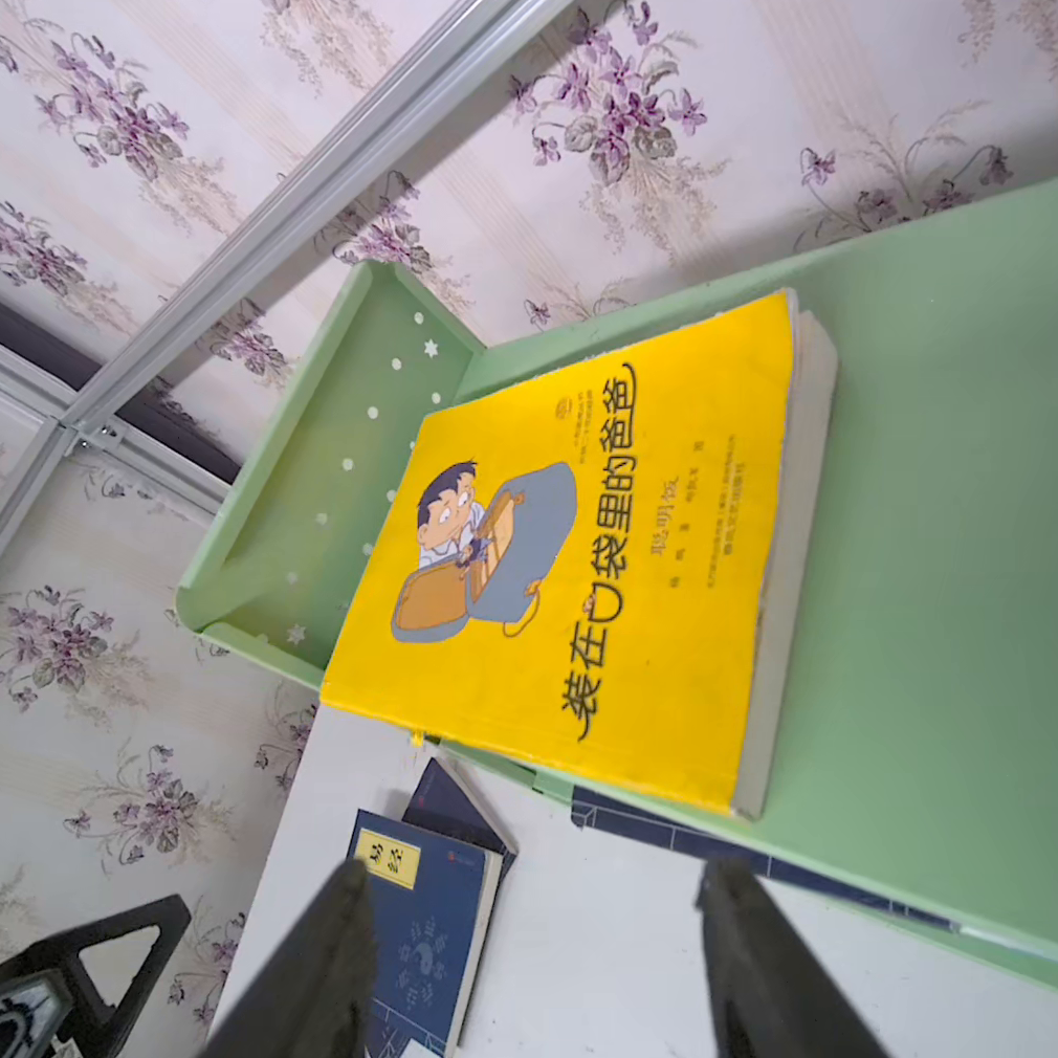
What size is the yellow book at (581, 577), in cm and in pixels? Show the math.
Actual span ≈ 14.7 cm
Opposite edges: (537, 764), (638, 342)
Span in pixels = √((638 − 537)² + (764 − 342)²) = 434 px
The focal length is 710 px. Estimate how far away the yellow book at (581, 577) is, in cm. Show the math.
Distance from the camera = focal length × actual span ÷ span in pixels = 710 × 14.7 ÷ 434 = 24.0 cm
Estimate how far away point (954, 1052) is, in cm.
34.0
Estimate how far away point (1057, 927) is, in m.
0.13
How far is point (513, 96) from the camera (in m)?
0.46
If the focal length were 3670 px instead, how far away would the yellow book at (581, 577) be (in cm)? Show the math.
Distance from the camera = focal length × actual span ÷ span in pixels = 3670 × 14.7 ÷ 434 = 124.3 cm
